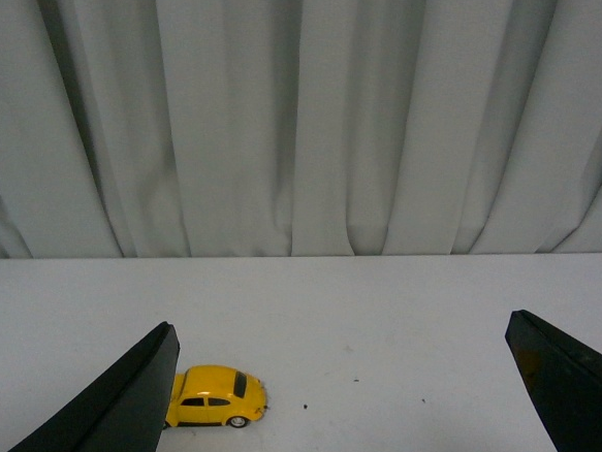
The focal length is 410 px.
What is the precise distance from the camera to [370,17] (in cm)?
42.2

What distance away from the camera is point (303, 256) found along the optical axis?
600mm

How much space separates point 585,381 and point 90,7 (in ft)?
1.55

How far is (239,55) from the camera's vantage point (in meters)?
0.43

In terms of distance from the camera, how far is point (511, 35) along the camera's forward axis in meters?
0.44

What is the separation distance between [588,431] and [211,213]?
501 mm

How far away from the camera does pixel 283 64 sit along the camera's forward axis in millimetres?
447

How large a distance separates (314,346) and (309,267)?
149 millimetres

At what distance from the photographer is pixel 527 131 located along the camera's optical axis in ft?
1.59

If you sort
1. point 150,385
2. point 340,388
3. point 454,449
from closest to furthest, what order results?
1. point 150,385
2. point 454,449
3. point 340,388

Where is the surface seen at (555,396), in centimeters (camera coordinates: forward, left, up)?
(8.1, -5.0, -3.4)

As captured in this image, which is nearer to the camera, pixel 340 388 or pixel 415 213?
pixel 340 388

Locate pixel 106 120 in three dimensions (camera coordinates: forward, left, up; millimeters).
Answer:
(459, 219, 119)

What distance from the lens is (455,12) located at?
1.322ft

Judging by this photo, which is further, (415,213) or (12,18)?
(415,213)

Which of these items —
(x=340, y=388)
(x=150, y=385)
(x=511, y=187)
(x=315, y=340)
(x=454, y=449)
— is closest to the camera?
(x=150, y=385)

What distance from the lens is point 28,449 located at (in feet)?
0.21

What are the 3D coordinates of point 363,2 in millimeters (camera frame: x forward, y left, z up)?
(412, -63, 223)

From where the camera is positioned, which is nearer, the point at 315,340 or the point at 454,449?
the point at 454,449

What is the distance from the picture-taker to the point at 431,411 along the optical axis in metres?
0.38

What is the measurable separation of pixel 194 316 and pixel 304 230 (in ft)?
0.60

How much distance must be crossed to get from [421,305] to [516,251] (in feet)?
0.65

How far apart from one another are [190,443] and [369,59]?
0.42m
